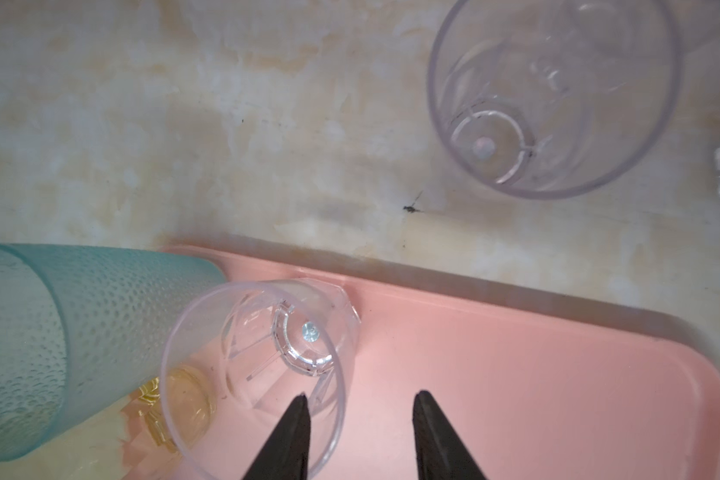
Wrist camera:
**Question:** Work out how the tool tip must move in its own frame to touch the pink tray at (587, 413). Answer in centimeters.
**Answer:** right by 14.0 cm, down by 8.0 cm, forward by 5.2 cm

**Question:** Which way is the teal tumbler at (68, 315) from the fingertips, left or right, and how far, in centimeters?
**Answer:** left by 10.8 cm

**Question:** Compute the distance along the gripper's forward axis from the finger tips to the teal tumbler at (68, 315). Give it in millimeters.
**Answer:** 25 mm

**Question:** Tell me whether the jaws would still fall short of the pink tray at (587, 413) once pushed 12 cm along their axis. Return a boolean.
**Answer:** false

